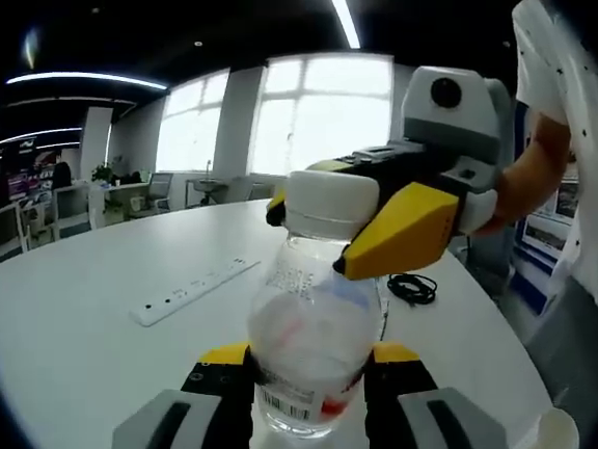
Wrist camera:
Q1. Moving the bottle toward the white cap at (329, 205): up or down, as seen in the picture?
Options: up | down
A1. up

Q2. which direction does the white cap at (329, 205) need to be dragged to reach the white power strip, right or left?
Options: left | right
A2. left

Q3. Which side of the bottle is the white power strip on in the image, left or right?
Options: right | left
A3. left

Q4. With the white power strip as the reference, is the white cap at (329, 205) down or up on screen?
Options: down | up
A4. up

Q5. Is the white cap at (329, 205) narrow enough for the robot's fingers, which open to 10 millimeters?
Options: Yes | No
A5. No

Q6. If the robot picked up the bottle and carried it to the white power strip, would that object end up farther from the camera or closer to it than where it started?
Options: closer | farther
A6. farther

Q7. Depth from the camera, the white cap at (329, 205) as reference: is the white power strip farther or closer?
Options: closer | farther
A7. farther

